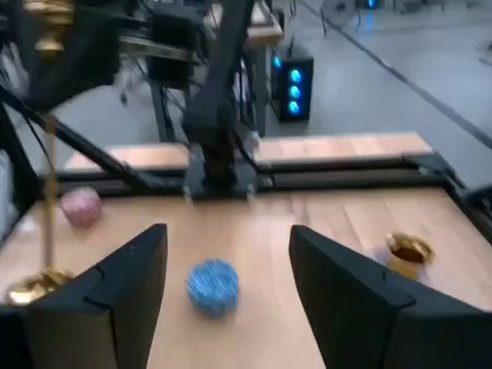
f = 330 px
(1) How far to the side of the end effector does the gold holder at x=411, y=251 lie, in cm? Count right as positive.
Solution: 14.9
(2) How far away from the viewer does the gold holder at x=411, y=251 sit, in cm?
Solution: 25.1
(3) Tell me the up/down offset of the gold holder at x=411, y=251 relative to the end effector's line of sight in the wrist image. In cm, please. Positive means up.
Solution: -8.2
